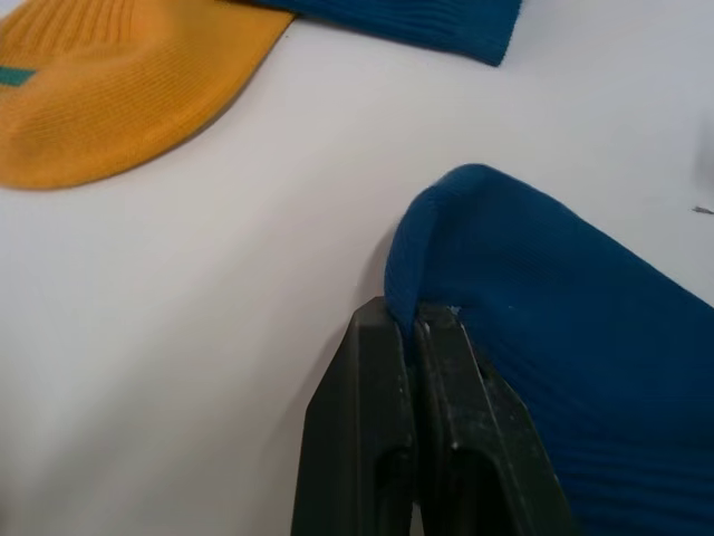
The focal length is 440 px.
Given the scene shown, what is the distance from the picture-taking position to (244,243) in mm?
110

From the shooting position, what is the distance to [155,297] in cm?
10.0

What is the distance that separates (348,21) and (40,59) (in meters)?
0.102

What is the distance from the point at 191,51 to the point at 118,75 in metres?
0.024

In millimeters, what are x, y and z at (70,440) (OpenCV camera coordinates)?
(-54, 33, 83)

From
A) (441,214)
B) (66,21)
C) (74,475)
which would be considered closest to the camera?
(74,475)

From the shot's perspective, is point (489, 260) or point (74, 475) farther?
point (489, 260)

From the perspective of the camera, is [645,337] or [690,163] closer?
[645,337]

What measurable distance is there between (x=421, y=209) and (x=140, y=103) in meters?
0.086

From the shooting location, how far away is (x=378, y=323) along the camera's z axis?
0.079 meters

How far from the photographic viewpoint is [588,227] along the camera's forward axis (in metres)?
0.112

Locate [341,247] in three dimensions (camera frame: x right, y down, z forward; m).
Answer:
(-0.003, -0.005, 0.110)

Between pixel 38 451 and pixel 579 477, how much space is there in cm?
10.0

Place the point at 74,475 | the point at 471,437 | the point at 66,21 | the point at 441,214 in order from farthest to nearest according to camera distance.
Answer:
the point at 66,21
the point at 441,214
the point at 74,475
the point at 471,437

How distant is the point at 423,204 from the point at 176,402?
0.068 metres

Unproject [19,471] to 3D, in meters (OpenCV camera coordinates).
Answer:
(-0.060, 0.037, 0.079)

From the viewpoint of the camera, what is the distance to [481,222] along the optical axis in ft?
0.345

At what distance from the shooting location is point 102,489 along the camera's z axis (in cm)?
7.9

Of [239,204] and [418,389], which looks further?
[239,204]

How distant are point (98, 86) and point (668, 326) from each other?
16.2 cm

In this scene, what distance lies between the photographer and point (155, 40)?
13.8cm

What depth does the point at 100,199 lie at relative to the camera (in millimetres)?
114

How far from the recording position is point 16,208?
110mm
